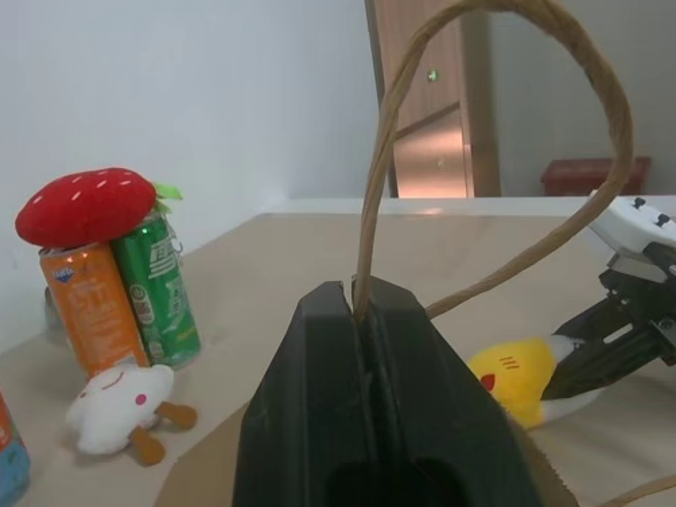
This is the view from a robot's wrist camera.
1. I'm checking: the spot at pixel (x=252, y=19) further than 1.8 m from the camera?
No.
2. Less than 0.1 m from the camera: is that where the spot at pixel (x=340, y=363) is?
Yes.
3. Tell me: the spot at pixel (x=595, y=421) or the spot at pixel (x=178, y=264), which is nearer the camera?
The spot at pixel (x=595, y=421).
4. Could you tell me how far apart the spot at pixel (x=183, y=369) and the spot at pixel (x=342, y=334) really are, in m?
0.439 m.
